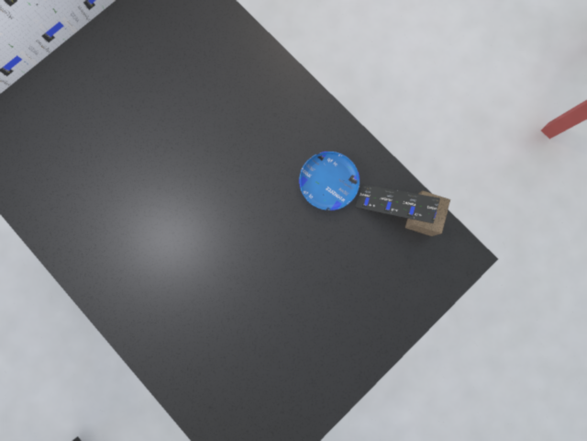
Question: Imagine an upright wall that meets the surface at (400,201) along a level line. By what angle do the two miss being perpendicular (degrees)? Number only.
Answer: 26

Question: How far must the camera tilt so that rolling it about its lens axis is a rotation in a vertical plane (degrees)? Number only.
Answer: 82

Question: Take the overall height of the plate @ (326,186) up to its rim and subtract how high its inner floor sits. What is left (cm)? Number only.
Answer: 2.0

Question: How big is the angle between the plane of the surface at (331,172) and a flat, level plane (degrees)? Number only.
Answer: 0

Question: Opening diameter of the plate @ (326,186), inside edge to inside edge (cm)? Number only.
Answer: 16.9

